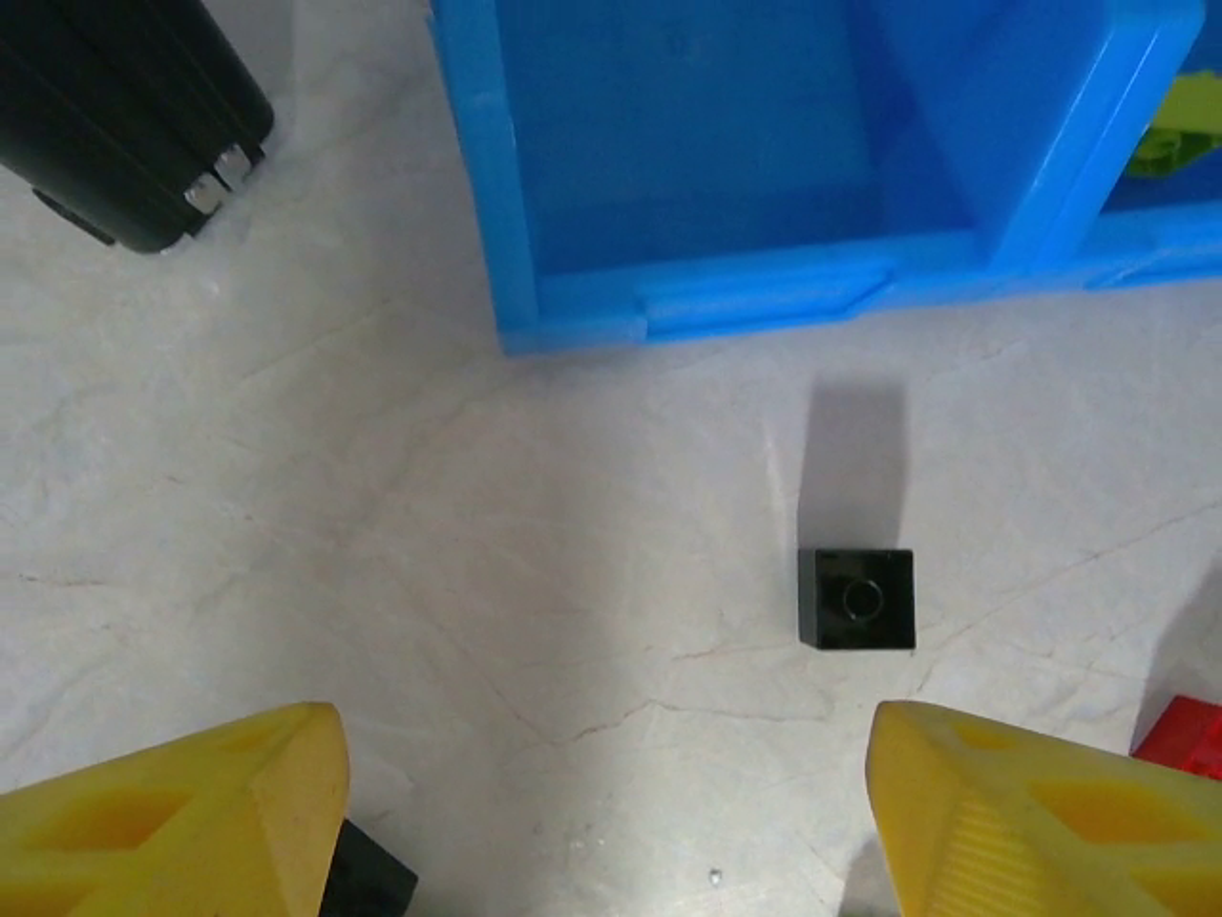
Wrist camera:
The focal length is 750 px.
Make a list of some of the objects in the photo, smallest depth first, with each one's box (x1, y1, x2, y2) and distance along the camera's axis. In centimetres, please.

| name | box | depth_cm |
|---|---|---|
| small black cube | [798, 550, 916, 650] | 23.5 |
| blue plastic bin | [433, 0, 1222, 353] | 26.6 |

